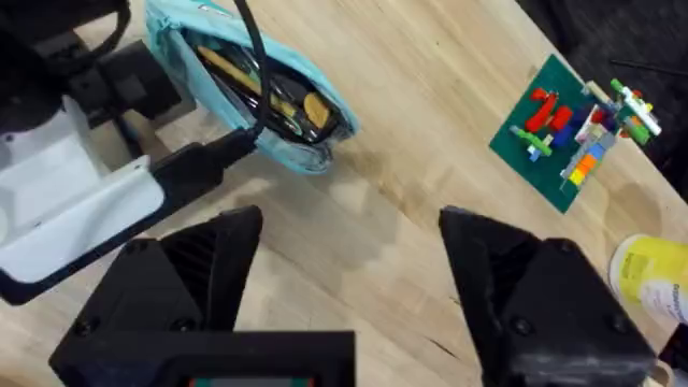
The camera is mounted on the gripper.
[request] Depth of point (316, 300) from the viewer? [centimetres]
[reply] The camera is 47.7 centimetres from point (316, 300).
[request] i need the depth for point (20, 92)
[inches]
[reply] That's 9.1 inches.
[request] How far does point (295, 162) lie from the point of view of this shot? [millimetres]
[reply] It's 376 millimetres away.
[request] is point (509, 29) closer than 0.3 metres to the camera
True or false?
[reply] False.
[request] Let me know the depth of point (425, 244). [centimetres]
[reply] Around 50.8 centimetres.
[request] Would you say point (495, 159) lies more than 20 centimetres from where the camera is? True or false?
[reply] True.
